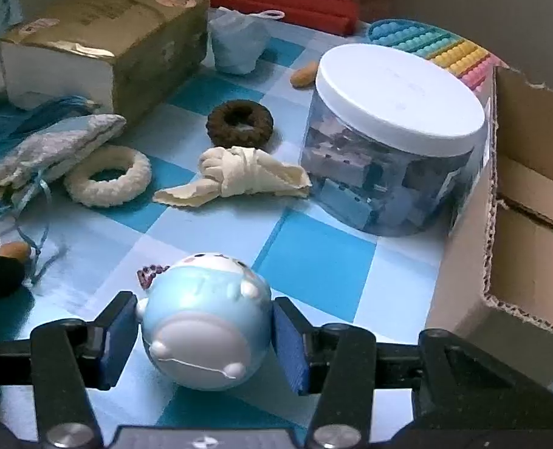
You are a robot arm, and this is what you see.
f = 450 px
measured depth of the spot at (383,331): 8.2 inches.
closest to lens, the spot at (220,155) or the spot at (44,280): The spot at (44,280).
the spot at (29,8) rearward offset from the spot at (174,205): 5.9 inches.
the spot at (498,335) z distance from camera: 5.8 inches.
